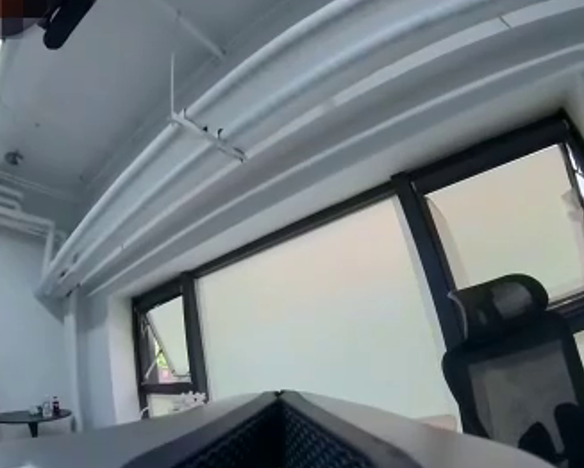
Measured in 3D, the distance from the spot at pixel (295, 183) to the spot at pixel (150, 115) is 176.4cm.
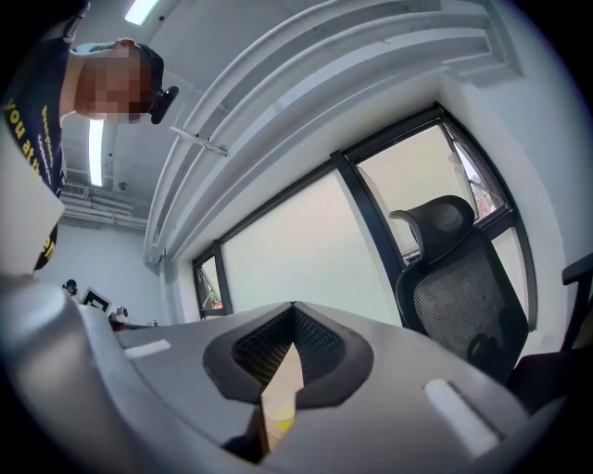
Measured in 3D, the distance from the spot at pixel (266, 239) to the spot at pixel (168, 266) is 239.5cm.
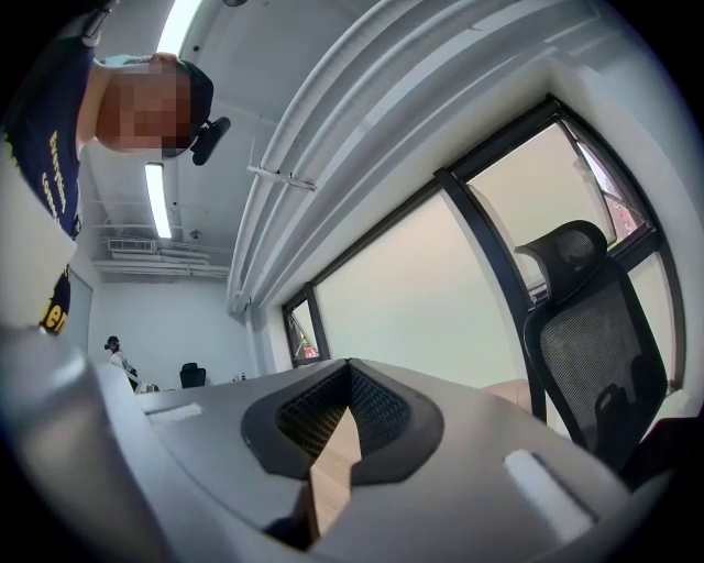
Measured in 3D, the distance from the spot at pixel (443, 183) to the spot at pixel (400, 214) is 34.3cm.
